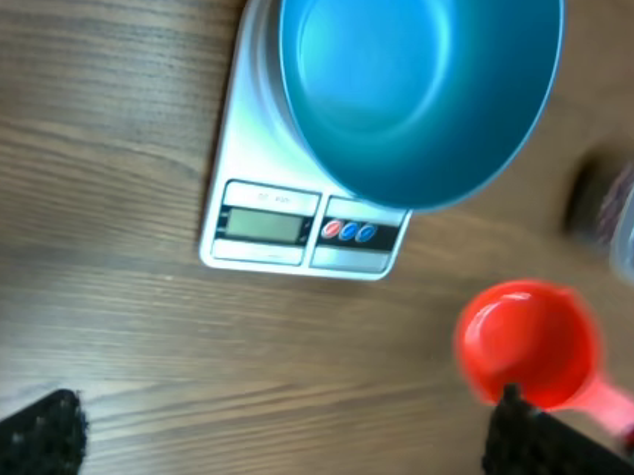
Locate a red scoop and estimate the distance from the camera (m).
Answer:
[527,343], 0.242 m

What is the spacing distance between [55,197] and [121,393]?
144 mm

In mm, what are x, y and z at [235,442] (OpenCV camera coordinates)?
(-66, 165, 377)

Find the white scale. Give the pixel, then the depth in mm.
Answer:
(307, 225), 330 mm

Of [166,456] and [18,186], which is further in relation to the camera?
[166,456]

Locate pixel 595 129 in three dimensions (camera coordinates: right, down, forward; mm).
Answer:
(259, -100, 457)

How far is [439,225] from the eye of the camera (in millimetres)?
407

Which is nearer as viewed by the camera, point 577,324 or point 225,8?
point 577,324

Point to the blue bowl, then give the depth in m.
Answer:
(418, 85), 0.313 m

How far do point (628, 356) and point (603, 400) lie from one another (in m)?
0.447

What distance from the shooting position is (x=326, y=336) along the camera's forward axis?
15.25 inches

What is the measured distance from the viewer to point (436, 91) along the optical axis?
1.034ft

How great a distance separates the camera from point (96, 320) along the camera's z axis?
0.303m

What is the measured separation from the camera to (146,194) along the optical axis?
295 millimetres

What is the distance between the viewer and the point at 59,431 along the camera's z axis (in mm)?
83

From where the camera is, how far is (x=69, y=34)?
25.5 cm

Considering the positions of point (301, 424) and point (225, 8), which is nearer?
point (225, 8)

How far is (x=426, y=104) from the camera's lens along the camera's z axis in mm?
316

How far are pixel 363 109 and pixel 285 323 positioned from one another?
0.168 metres

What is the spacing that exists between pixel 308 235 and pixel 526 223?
232mm
